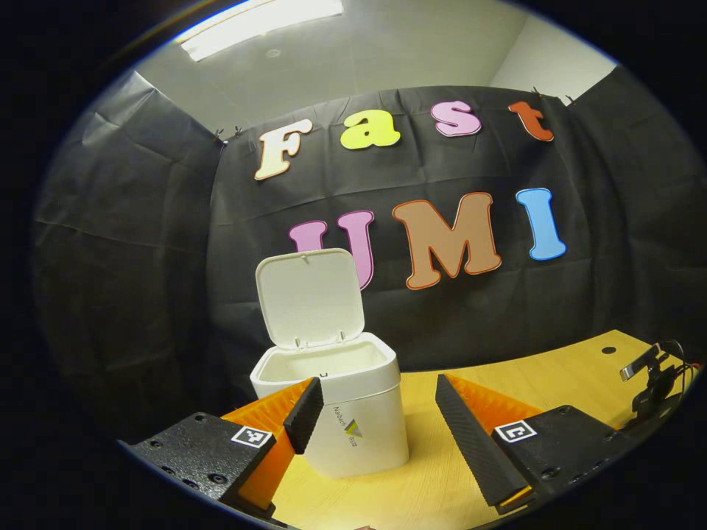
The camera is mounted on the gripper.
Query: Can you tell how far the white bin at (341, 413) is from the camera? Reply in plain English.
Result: 9.6 inches, roughly.
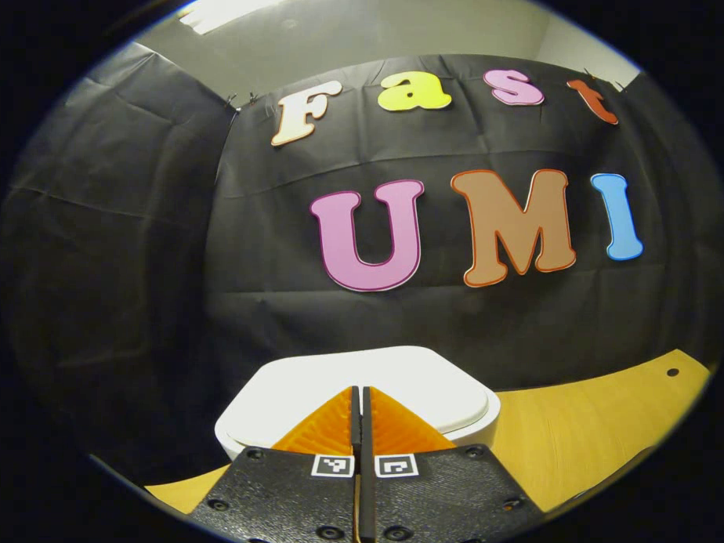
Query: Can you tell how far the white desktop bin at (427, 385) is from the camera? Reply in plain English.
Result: 7.2 inches, roughly.
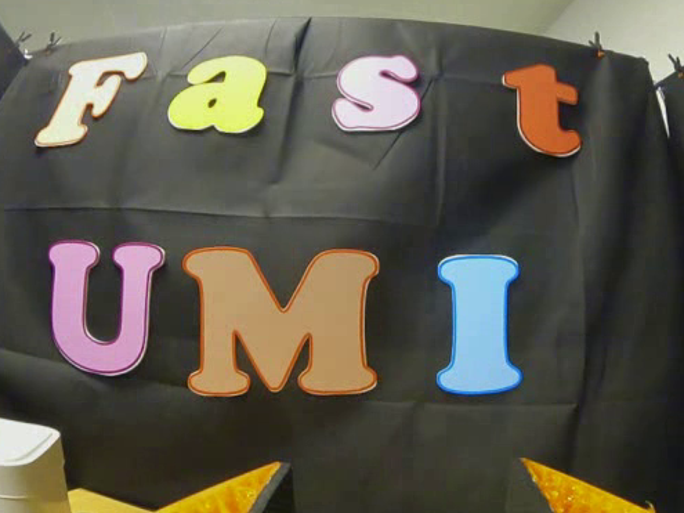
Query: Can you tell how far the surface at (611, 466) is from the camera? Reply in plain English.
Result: 27.2 inches, roughly.
